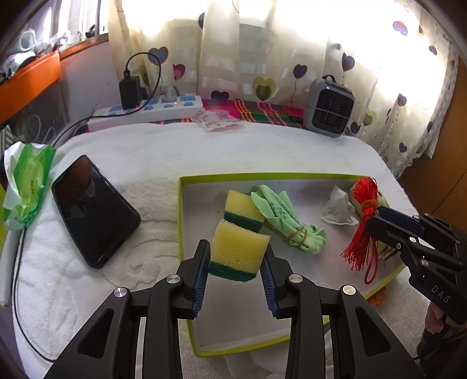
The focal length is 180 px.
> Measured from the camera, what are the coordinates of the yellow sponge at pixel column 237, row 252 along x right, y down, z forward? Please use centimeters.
0.2, 2.9, 9.4
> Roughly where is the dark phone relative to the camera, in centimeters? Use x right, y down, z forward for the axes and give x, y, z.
-13.8, 1.9, 14.6
